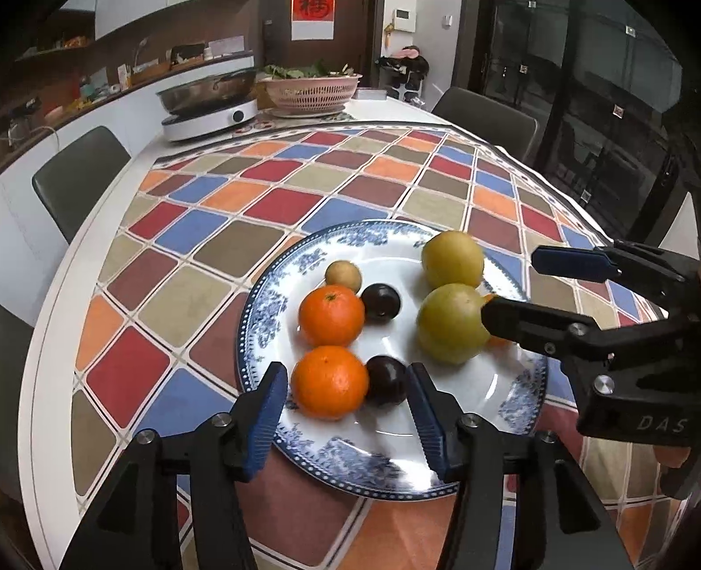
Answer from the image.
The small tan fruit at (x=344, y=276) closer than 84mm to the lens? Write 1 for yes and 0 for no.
0
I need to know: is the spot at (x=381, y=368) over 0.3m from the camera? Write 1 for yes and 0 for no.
0
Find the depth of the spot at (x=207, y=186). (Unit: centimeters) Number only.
31.9
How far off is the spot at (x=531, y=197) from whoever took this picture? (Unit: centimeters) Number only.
36.0
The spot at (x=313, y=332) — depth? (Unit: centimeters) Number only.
15.2
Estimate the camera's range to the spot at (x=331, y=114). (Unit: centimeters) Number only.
58.8
